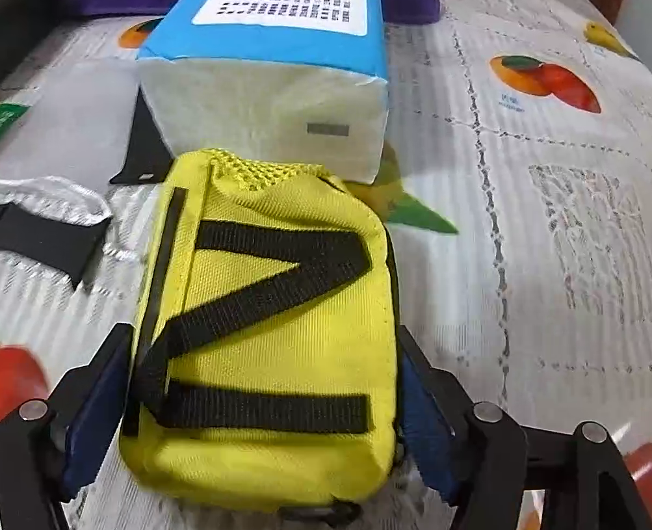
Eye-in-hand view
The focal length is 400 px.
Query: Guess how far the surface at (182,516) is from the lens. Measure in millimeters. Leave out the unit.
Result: 95
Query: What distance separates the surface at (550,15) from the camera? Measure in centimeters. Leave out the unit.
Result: 28.2
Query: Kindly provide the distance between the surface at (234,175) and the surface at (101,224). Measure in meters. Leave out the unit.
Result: 0.066
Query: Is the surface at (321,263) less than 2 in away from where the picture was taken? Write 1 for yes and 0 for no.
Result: 0
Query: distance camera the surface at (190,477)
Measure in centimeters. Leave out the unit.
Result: 8.1
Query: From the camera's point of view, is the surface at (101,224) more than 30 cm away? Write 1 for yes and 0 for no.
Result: 0
